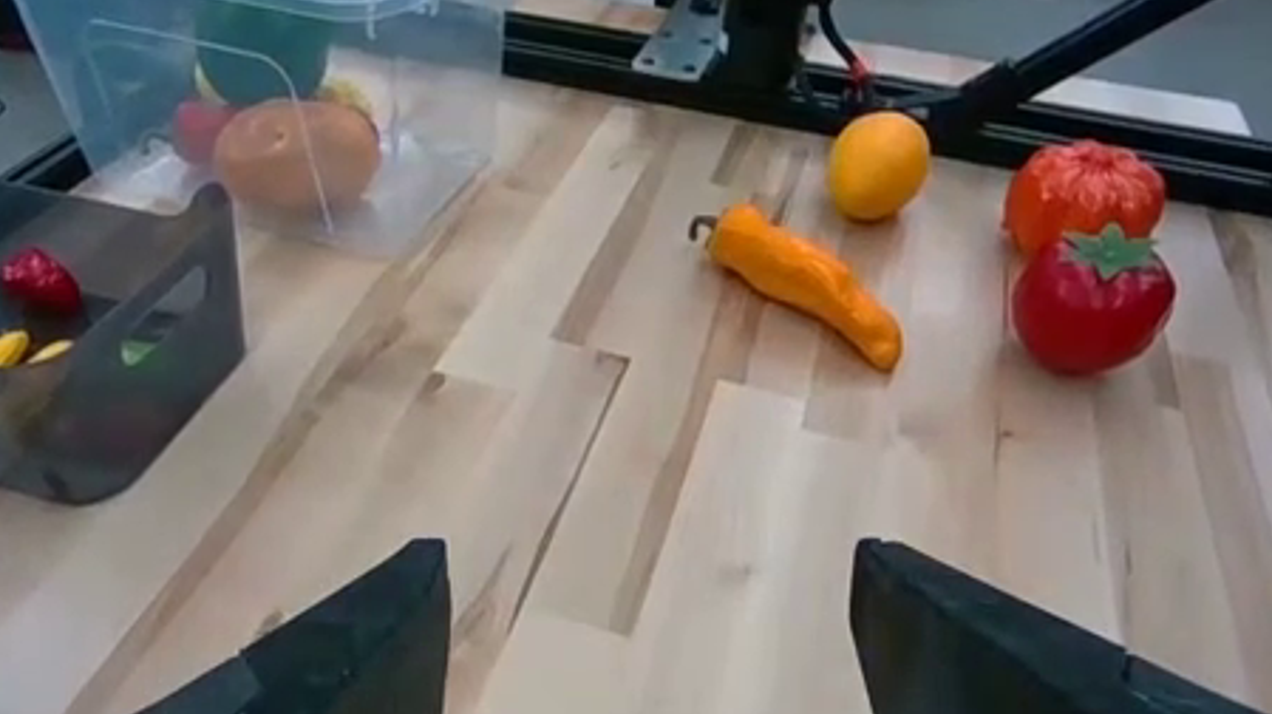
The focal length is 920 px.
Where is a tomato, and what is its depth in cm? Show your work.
Location: (1094, 284)
Edge pixels: (1063, 242), (1124, 364)
Span in pixels = sqrt((1124 - 1063)^2 + (364 - 242)^2) = 136 px
Real span ≈ 6.4 cm
Distance from the camera = focal length * real span / span in pixels = 920 * 6.4 / 136 = 43.3 cm
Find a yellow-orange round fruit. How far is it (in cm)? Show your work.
Location: (876, 154)
Edge pixels: (879, 114), (879, 219)
Span in pixels = 219 - 114 = 105 px
Real span ≈ 6.0 cm
Distance from the camera = focal length * real span / span in pixels = 920 * 6.0 / 105 = 52.6 cm
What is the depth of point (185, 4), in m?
0.43
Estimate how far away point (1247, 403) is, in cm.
44.9
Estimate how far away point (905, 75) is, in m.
0.69
